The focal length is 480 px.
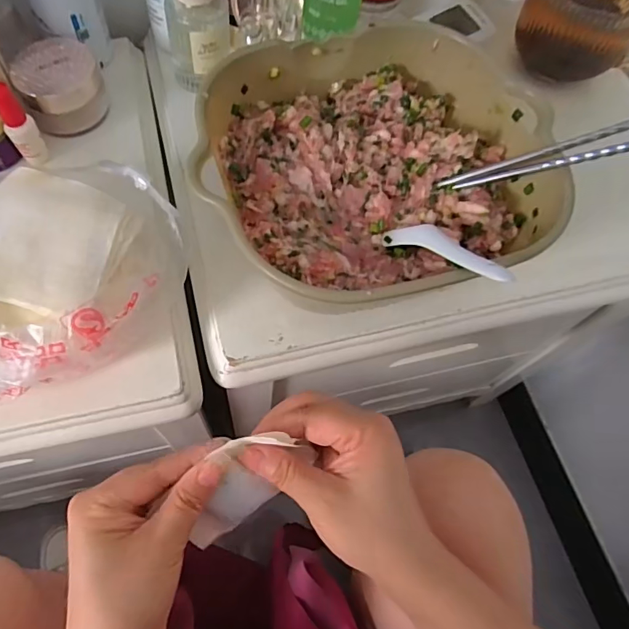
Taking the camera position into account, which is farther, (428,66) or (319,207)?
(428,66)

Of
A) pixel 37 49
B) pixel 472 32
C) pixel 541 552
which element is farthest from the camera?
pixel 541 552

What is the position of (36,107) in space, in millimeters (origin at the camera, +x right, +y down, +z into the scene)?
(-235, -173, 391)

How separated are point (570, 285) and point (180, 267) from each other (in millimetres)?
296

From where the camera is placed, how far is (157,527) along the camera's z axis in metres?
0.232

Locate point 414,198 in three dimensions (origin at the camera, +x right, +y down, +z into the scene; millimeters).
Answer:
(68, -80, 354)

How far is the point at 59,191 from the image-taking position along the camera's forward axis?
0.312 meters

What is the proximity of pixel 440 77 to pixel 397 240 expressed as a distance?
169mm

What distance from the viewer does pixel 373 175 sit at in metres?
0.356

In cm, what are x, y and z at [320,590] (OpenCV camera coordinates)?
(0.3, 21.6, 36.9)

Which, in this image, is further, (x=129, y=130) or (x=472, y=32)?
(x=472, y=32)

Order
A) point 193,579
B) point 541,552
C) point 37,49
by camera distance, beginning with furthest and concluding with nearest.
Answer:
point 541,552 > point 193,579 > point 37,49

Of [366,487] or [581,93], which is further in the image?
[581,93]

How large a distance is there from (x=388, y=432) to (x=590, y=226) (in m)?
0.261

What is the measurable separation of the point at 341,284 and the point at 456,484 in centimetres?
15.6

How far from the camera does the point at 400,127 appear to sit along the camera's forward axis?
37.9 centimetres

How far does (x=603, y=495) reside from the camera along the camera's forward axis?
70.4 centimetres

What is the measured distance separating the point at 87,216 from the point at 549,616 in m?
0.900

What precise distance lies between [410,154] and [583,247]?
157 mm

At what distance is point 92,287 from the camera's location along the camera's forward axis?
297mm

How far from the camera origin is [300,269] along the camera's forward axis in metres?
0.318

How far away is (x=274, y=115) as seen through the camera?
36.6cm

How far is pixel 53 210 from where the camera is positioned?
30.5cm
